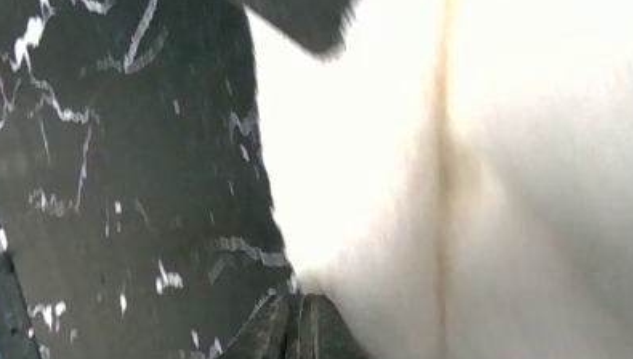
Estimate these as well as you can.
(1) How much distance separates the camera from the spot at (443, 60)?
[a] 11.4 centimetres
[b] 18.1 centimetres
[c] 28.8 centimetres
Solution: a
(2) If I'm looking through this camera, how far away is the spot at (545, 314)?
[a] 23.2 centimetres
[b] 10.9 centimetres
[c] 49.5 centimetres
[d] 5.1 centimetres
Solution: b
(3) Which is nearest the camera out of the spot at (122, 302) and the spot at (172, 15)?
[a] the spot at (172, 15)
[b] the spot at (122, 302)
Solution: a
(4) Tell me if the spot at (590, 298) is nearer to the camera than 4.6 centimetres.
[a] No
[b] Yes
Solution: a
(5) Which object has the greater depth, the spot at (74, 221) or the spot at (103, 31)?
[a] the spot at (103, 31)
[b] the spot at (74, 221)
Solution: b
